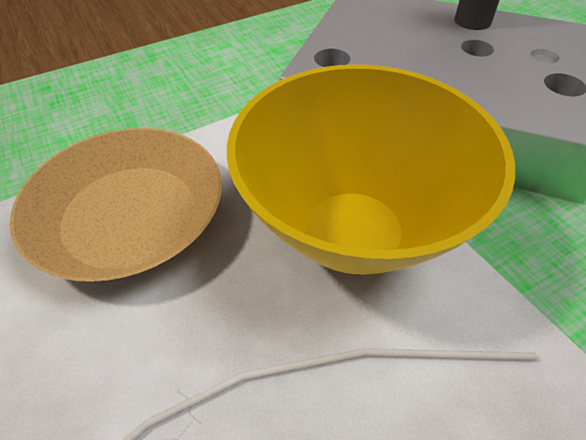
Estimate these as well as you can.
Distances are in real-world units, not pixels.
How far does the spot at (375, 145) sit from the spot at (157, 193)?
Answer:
115 millimetres
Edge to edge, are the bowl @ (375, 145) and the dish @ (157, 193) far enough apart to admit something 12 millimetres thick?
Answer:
yes
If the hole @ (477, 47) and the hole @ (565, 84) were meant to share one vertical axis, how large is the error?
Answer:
52 millimetres
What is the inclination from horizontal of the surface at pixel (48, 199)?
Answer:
46 degrees
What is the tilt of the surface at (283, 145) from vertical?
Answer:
28 degrees
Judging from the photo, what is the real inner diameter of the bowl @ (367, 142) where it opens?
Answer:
104 millimetres
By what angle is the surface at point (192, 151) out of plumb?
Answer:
44 degrees
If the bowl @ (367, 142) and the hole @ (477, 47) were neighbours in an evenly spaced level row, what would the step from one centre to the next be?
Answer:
134 millimetres
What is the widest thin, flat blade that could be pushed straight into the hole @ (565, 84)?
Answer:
21 millimetres
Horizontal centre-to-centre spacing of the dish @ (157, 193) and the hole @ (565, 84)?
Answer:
236 millimetres
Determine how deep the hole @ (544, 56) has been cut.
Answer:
3 millimetres
